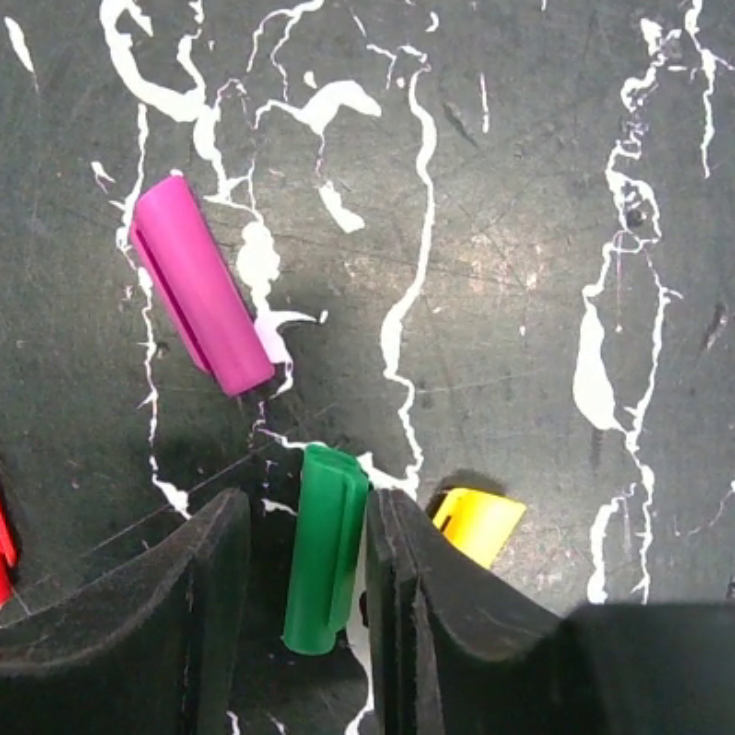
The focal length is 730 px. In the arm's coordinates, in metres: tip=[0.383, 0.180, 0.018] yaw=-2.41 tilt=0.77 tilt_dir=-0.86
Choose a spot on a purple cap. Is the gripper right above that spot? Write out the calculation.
Purple cap: pixel (199, 308)
Spot straight below the gripper: (306, 502)
Offset right in the picture ≈ -0.020 m
Offset up in the picture ≈ 0.039 m
Picture right, in the arm's axes = (cos(yaw), sin(yaw)) = (cos(-2.41), sin(-2.41)) = (-0.744, -0.668)
Picture up, in the arm's axes = (-sin(yaw), cos(yaw)) = (0.668, -0.744)
Move = offset right · picture right + offset up · picture up = -0.020 · (-0.744, -0.668) + 0.039 · (0.668, -0.744) = (0.041, -0.016) m
Target = tip + move = (0.383, 0.180) + (0.041, -0.016) = (0.424, 0.164) m
Length of the move = √(0.041² + (-0.016)²) = 0.044 m
Lined up (within 0.02 m)? 0.044 ≥ 0.02, so no
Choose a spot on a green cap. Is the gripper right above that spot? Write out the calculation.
Green cap: pixel (323, 570)
Spot straight below the gripper: (306, 502)
Offset right in the picture ≈ 0.003 m
Offset up in the picture ≈ -0.013 m
Picture right, in the arm's axes = (cos(yaw), sin(yaw)) = (cos(-2.41), sin(-2.41)) = (-0.744, -0.668)
Picture up, in the arm's axes = (-sin(yaw), cos(yaw)) = (0.668, -0.744)
Move = offset right · picture right + offset up · picture up = 0.003 · (-0.744, -0.668) + (-0.013) · (0.668, -0.744) = (-0.011, 0.008) m
Target = tip + move = (0.383, 0.180) + (-0.011, 0.008) = (0.372, 0.188) m
Length of the move = √((-0.011)² + 0.008²) = 0.014 m
Lined up (within 0.02 m)? 0.014 < 0.02, so yes
